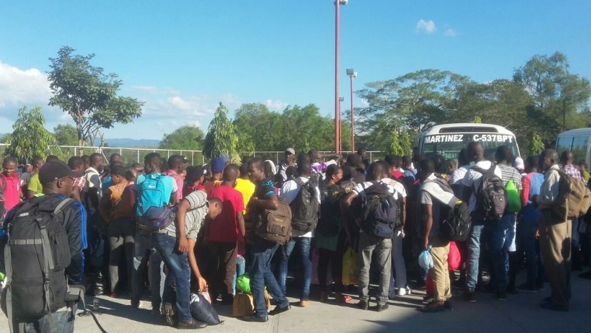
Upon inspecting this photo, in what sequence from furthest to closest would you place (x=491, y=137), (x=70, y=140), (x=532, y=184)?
1. (x=70, y=140)
2. (x=491, y=137)
3. (x=532, y=184)

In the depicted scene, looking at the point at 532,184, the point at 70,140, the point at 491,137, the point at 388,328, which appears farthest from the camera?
the point at 70,140

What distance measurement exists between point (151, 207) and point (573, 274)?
675 cm

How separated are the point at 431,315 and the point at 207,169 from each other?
4.29 meters

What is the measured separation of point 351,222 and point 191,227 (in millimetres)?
2097

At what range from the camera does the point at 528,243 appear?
7231mm

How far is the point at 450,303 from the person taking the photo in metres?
6.74

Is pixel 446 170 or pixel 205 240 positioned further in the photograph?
pixel 446 170

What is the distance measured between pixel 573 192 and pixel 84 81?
1337 inches

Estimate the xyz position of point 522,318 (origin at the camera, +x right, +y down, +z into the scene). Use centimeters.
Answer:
(267, 179, 620)

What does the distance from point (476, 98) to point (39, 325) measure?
164ft

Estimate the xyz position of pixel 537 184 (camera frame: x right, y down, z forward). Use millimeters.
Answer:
(3343, 255, 7258)

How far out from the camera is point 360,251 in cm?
654

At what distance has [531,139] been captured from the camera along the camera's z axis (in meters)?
37.2

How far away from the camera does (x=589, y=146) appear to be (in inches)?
643

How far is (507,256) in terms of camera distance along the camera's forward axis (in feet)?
22.7

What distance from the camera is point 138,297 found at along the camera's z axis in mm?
6806

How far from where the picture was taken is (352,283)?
7.19 m

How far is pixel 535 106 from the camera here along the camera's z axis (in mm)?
53131

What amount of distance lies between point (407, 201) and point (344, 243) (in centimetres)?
114

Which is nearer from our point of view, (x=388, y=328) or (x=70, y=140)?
(x=388, y=328)

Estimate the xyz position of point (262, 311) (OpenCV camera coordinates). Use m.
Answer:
(-0.39, 1.72, 6.25)
